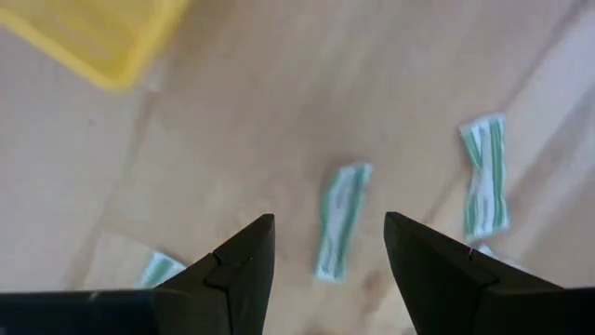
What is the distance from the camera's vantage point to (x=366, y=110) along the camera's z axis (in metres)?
0.18

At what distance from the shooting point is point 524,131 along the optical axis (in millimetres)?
195

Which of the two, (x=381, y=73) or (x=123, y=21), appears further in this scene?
(x=381, y=73)

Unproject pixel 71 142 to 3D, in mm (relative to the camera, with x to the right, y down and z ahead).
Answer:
(-126, -15, 164)

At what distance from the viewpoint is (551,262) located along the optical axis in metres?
0.24

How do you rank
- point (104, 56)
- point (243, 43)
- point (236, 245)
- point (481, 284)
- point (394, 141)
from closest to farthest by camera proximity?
point (481, 284) → point (236, 245) → point (104, 56) → point (243, 43) → point (394, 141)

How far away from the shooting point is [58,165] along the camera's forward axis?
0.17m

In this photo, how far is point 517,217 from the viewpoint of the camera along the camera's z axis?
21.7 centimetres

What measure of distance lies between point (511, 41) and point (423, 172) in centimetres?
9.1

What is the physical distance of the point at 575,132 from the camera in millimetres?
201

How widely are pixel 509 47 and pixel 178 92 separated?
7.58 inches

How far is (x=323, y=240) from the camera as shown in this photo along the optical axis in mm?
200

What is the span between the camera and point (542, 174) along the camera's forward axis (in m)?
0.21

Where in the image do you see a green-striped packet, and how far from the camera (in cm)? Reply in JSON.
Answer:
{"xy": [340, 221], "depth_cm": 19.6}

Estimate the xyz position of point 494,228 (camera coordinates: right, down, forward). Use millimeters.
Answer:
(141, 42, 218)

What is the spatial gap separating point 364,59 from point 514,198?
14.9 cm

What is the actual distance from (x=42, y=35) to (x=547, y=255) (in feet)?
1.08

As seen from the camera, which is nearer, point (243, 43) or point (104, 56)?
point (104, 56)
